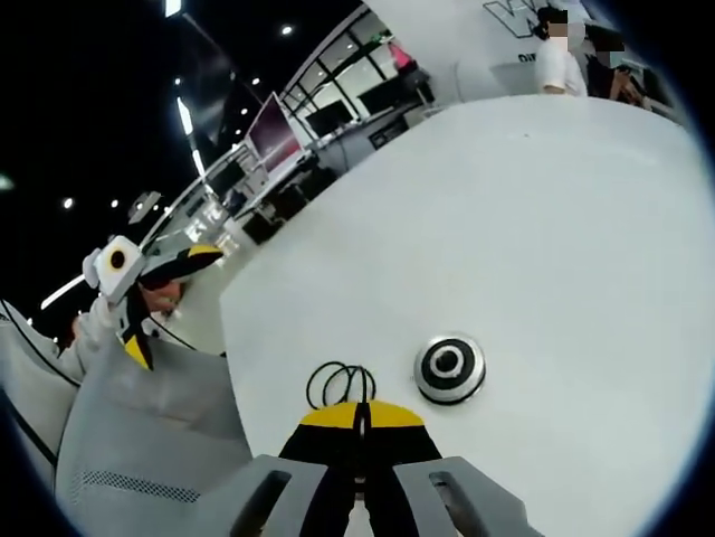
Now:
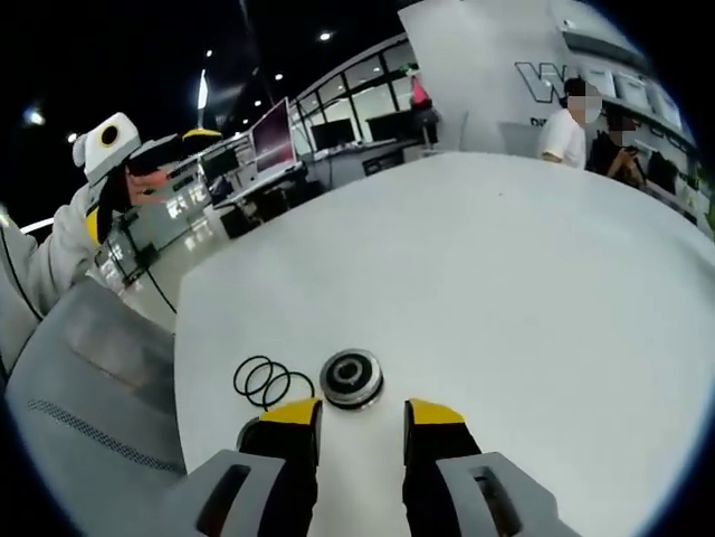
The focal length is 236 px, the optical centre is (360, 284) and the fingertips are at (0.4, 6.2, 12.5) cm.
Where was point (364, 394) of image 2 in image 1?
[470, 385]
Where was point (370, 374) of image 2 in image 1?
[473, 361]
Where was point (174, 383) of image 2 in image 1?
[237, 407]
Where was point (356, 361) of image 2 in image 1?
[455, 349]
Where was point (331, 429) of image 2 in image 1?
[436, 431]
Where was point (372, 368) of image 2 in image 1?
[474, 354]
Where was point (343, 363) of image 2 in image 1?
[439, 352]
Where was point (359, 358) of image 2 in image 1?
[457, 344]
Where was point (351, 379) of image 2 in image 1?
[453, 371]
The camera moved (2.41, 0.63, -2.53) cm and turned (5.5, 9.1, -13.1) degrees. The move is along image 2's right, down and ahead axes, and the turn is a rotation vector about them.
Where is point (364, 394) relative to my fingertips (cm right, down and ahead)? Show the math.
Same point in image 1: (470, 385)
Lens distortion: too large to triangulate
Estimated depth ≈ 13.3 cm
Right of the camera ≈ 0.2 cm
Down from the camera ≈ 6.7 cm
Offset = (right, down, depth) - fingertips = (0.2, 6.7, 13.3) - (0.4, 6.2, 12.5) = (-0.2, 0.5, 0.8) cm
Would closing now pinch that exact spot? maybe
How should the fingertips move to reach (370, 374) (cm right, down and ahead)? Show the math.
Same point in image 1: (473, 361)
Lens distortion: too large to triangulate
Estimated depth ≈ 14.2 cm
Right of the camera ≈ 0.6 cm
Down from the camera ≈ 5.6 cm
Offset = (right, down, depth) - fingertips = (0.6, 5.6, 14.2) - (0.4, 6.2, 12.5) = (0.2, -0.6, 1.7) cm
Would closing now pinch that exact spot? no
